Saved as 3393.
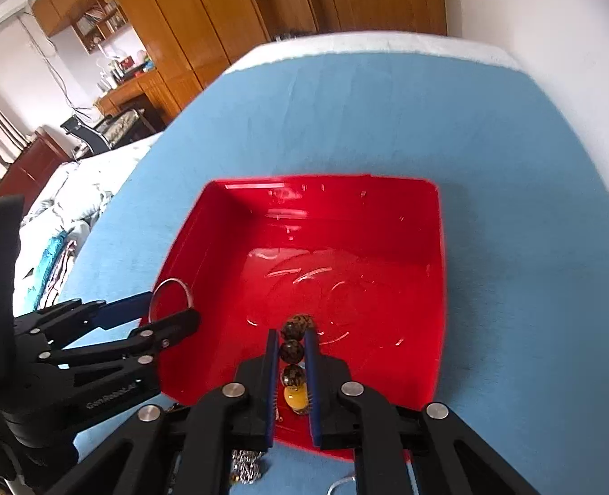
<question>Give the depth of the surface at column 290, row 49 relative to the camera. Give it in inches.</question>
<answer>31.0</answer>
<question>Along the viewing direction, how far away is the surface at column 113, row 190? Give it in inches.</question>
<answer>46.2</answer>
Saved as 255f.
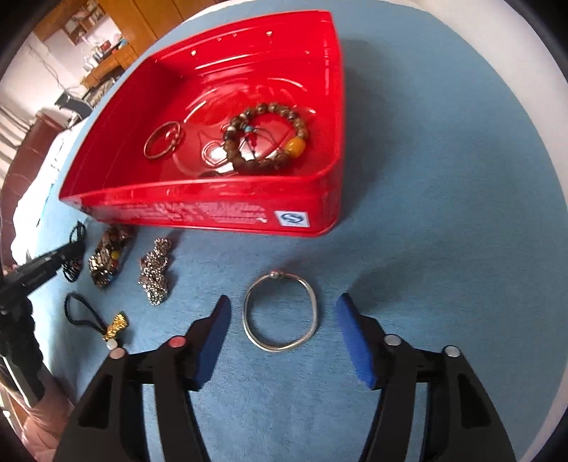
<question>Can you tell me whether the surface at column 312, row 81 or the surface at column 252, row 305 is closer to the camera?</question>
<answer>surface at column 252, row 305</answer>
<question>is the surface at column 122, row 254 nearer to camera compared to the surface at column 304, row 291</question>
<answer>No.</answer>
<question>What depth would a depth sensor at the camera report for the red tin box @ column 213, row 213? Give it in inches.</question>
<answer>4.6</answer>
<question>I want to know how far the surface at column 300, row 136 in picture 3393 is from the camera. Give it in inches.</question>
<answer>17.0</answer>
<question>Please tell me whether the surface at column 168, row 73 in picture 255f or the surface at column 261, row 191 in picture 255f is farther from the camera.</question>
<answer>surface at column 168, row 73 in picture 255f</answer>
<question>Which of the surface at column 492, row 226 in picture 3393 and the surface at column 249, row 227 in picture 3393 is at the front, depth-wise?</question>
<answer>surface at column 492, row 226 in picture 3393</answer>
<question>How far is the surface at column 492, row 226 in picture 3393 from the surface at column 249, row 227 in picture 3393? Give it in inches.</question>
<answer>11.8</answer>
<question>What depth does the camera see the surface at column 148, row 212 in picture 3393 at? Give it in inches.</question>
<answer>16.8</answer>
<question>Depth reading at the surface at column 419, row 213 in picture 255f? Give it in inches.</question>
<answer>5.0</answer>
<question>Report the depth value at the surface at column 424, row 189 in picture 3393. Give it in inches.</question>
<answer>9.4</answer>
